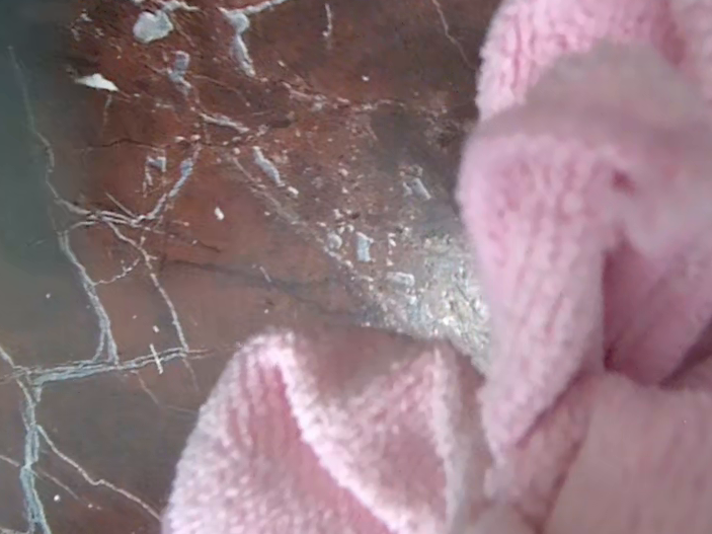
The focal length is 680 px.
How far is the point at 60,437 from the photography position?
0.285 metres

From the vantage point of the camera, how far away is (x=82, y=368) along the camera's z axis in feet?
0.857

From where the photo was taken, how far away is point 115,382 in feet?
0.835

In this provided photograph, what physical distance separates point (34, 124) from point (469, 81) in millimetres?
141

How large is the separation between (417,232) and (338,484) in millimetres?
69

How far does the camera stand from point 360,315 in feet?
0.610

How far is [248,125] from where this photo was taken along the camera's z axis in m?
0.182

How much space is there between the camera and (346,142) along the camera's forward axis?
0.547 feet

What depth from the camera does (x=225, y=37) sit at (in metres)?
0.175

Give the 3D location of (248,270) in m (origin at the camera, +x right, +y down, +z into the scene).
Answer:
(-0.027, -0.001, 0.202)

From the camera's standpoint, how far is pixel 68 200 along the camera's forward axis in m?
0.232

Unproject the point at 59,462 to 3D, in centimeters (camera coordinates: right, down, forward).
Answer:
(-9.8, 6.1, 29.1)

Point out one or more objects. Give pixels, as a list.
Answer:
- cloth (646, 287)
